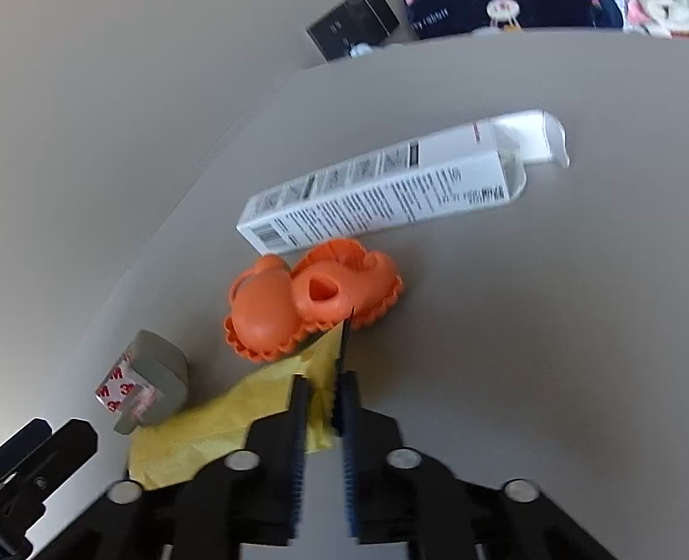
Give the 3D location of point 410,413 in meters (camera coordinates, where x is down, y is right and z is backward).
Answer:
(0.046, 0.023, -0.125)

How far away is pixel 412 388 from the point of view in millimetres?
131

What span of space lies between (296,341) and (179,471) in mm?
72

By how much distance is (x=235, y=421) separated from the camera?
0.424ft

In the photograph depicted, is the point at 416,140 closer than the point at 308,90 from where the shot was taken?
Yes

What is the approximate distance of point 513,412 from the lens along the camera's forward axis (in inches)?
4.23

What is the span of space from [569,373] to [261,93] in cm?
41.3

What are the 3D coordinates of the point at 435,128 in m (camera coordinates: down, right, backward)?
(-0.091, 0.055, -0.213)

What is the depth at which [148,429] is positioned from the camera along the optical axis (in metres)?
0.152

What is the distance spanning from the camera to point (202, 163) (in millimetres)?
367

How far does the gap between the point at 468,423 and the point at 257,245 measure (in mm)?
148

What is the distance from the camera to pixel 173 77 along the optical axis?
319 mm

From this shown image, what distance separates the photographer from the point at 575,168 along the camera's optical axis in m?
0.145

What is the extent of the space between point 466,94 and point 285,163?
14.3 cm

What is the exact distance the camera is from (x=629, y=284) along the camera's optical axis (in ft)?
0.352

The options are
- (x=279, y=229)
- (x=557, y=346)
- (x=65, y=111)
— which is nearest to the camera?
(x=557, y=346)

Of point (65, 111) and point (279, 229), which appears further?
point (65, 111)

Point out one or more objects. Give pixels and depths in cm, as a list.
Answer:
- orange toy [311,301]: 14.5 cm
- wrapper [211,432]: 13.0 cm
- black box [354,20]: 44.8 cm
- white box [385,192]: 16.6 cm
